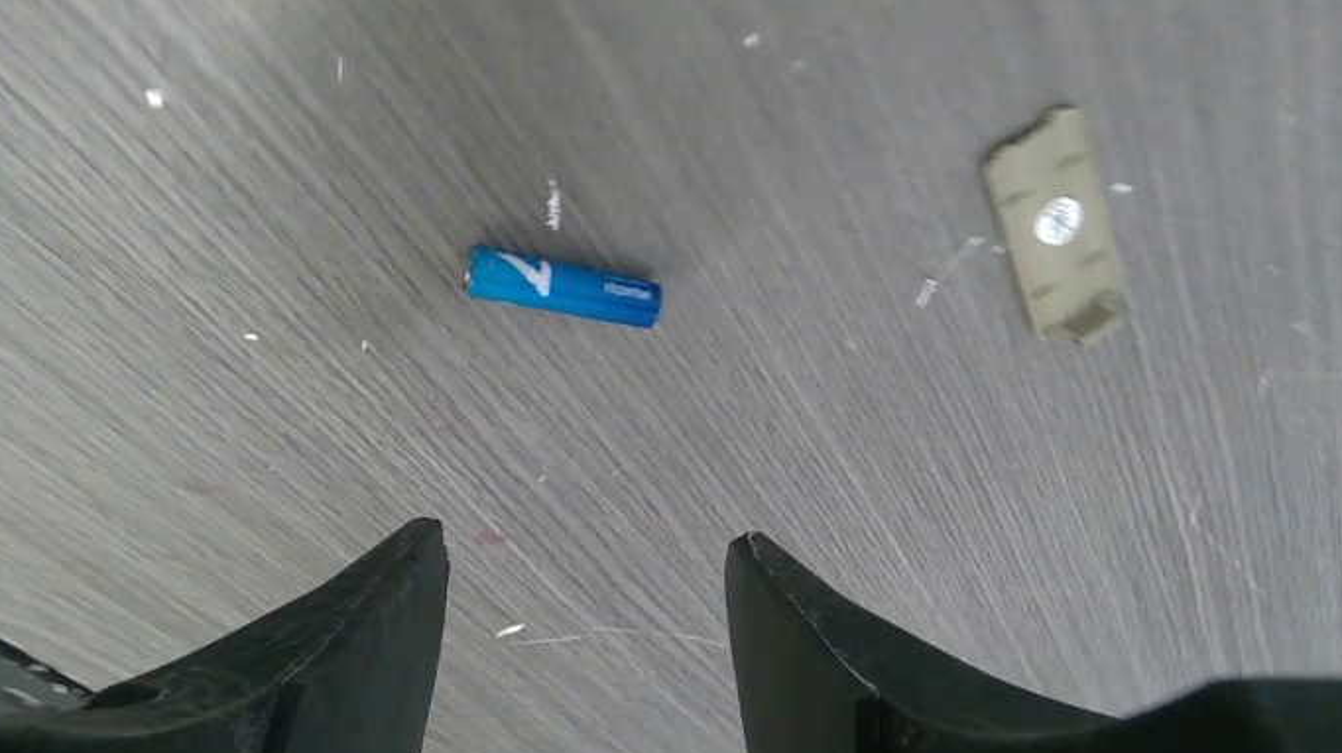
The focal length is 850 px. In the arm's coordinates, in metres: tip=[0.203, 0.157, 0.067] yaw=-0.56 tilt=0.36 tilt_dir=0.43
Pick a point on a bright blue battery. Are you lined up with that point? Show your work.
Bright blue battery: at (512, 278)
Where the gripper would land: (536, 368)
Offset right in the picture ≈ -0.005 m
Offset up in the picture ≈ 0.025 m
Picture right, in the arm's axes = (cos(yaw), sin(yaw)) = (cos(-0.56), sin(-0.56)) = (0.847, -0.531)
Picture up, in the arm's axes = (-sin(yaw), cos(yaw)) = (0.531, 0.847)
Move = offset right × picture right + offset up × picture up = -0.005 × (0.847, -0.531) + 0.025 × (0.531, 0.847) = (0.009, 0.024) m
New position = tip + move = (0.203, 0.157) + (0.009, 0.024) = (0.212, 0.181) m
Distance to move = √(0.009² + 0.024²) = 0.026 m
Lined up (within 0.02 m)? 0.026 ≥ 0.02, so no
